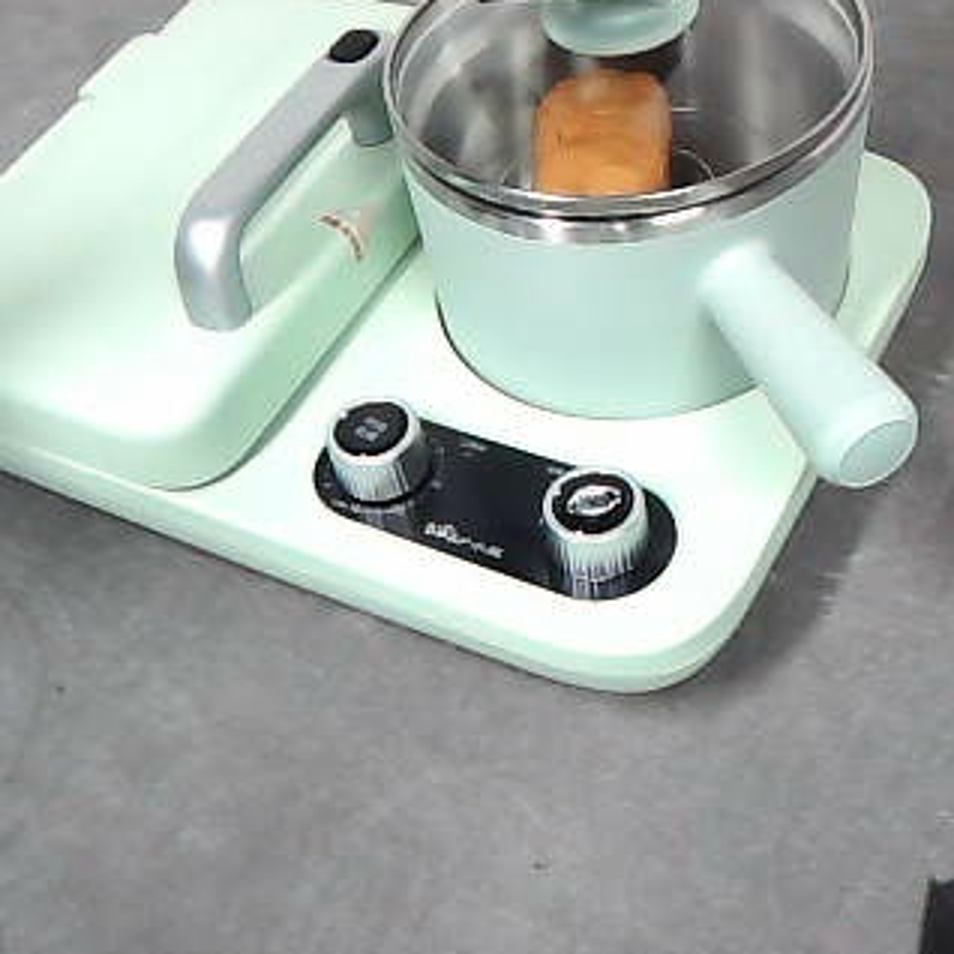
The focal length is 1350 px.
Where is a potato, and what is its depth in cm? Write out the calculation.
Location: (604, 133)
Edges: (535, 129), (670, 129)
Apparent span = 670 - 535 = 135 px
Real span ≈ 4.4 cm
Distance = focal length · real span / apparent span = 1350 · 4.4 / 135 = 44.0 cm
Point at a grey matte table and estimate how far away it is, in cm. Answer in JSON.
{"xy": [376, 889], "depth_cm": 44.5}
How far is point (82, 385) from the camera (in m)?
0.483
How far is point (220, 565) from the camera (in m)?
0.537
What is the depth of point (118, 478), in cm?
49.7
